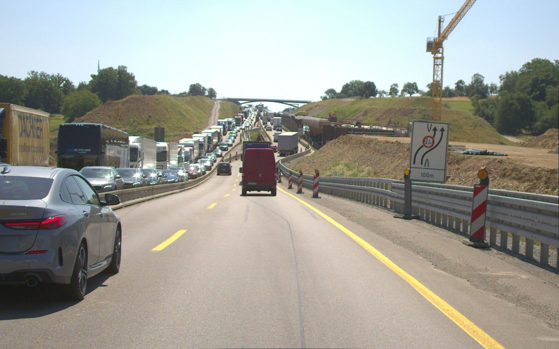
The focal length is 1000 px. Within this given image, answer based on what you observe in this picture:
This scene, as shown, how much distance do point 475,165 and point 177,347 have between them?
54.9 meters

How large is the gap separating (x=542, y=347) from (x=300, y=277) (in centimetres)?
503

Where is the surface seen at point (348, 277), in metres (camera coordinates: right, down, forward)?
(0.94, 1.40, 13.21)

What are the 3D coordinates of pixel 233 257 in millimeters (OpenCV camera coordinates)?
(-704, 1359, 15732)

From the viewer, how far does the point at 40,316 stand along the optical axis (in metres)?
9.55

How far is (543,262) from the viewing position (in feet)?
54.0

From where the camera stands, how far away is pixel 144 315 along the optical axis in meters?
9.66

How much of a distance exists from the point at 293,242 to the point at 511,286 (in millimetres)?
6546

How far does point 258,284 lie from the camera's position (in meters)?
12.2

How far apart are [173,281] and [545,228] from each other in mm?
6553

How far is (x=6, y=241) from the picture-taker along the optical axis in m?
8.87

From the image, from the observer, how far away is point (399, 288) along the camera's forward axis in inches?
480

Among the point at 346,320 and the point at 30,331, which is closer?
the point at 30,331

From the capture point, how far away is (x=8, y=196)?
30.7 feet

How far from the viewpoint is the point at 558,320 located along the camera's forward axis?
998cm

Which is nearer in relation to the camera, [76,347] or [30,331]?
[76,347]

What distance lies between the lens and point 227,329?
8.88 meters

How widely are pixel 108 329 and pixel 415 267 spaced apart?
6.86m

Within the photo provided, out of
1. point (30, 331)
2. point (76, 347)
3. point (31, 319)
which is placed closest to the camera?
point (76, 347)

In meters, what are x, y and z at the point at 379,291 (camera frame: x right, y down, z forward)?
(1.21, 1.42, 11.85)

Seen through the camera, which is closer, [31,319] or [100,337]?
[100,337]

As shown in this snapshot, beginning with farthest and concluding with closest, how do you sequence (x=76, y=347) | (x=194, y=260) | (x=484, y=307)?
1. (x=194, y=260)
2. (x=484, y=307)
3. (x=76, y=347)

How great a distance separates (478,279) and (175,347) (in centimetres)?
627
